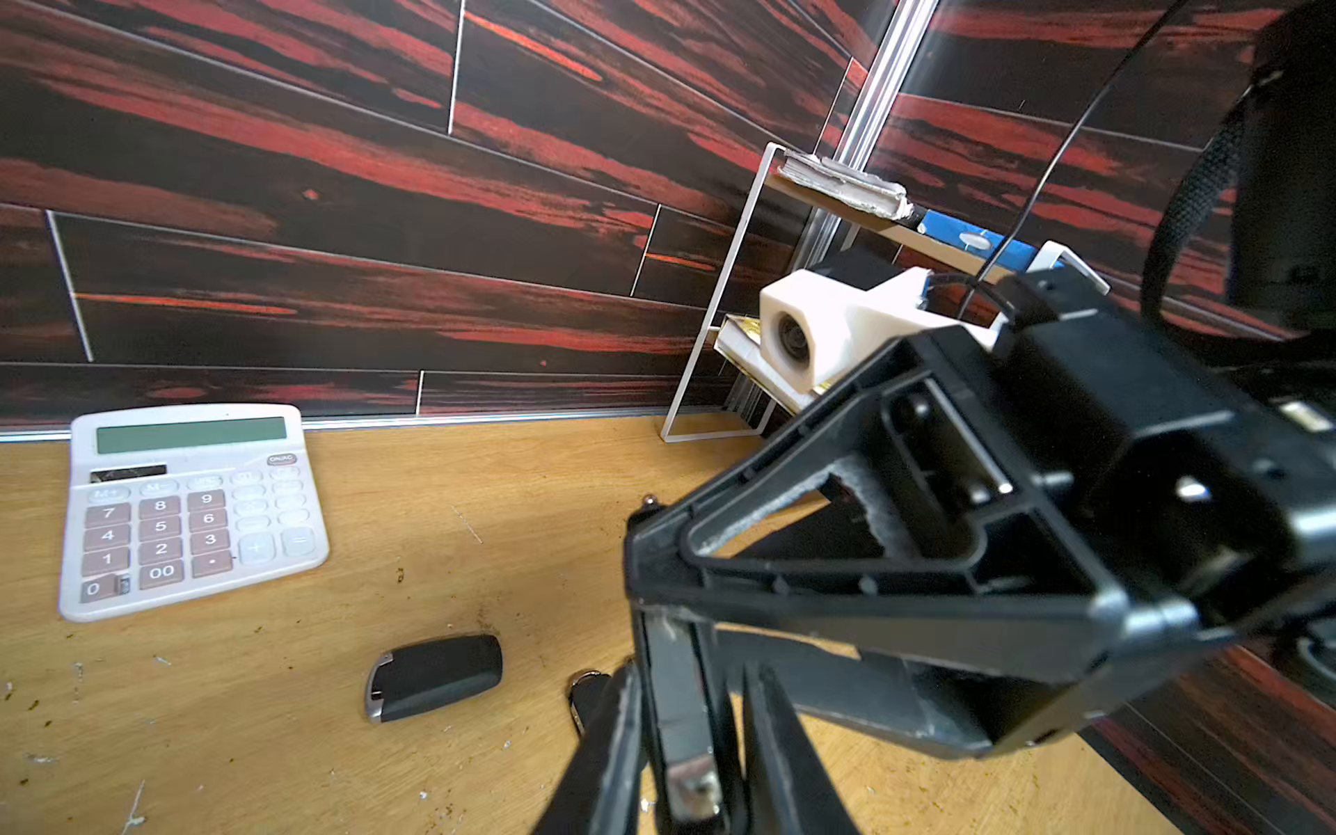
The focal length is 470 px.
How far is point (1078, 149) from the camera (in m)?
0.504
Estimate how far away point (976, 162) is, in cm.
58.0
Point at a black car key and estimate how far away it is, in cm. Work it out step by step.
Position in the image: (424, 676)
Opposite edges: (423, 641), (439, 706)
Span in the image = √((439 − 423)² + (706 − 641)²) = 67 px
Physical span ≈ 4.0 cm
Distance = focal length × physical span ÷ span in the image = 470 × 4.0 ÷ 67 = 28.1 cm
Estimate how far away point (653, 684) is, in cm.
9.0
